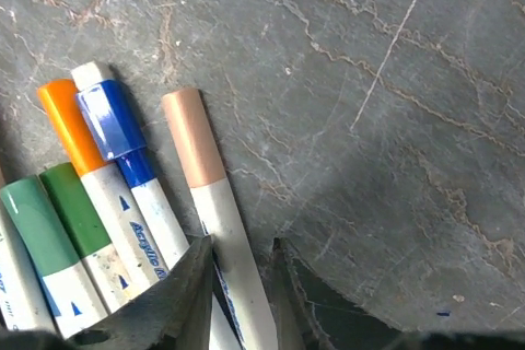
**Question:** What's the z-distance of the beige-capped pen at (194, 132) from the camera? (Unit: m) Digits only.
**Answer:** 0.148

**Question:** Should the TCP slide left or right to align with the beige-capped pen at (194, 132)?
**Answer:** left

